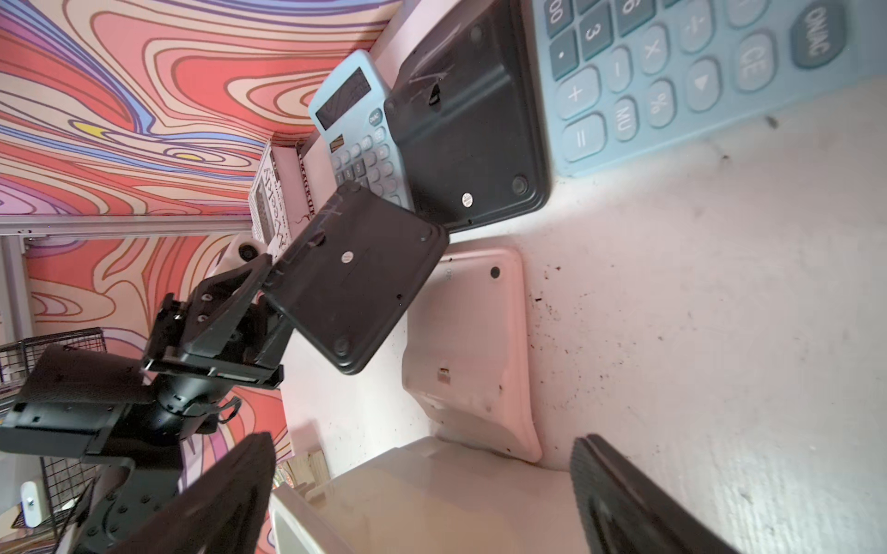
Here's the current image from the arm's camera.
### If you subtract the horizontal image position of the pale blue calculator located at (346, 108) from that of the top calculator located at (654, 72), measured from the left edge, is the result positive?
Yes

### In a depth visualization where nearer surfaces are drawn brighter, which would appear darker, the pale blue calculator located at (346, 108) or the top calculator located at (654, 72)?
The pale blue calculator

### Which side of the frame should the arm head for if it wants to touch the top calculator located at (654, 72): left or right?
Right

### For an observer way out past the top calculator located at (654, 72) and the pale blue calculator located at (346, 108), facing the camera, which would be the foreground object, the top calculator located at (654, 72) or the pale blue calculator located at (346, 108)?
The pale blue calculator

